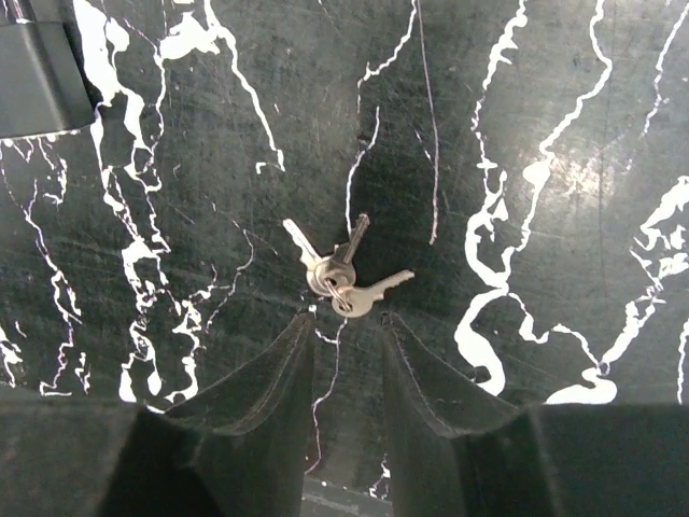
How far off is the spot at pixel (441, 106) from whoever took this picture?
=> approx. 13.5 centimeters
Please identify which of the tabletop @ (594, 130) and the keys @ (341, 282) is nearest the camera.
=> the tabletop
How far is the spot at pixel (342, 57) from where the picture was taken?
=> approx. 13.5 centimeters
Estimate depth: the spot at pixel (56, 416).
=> approx. 3.3 centimeters
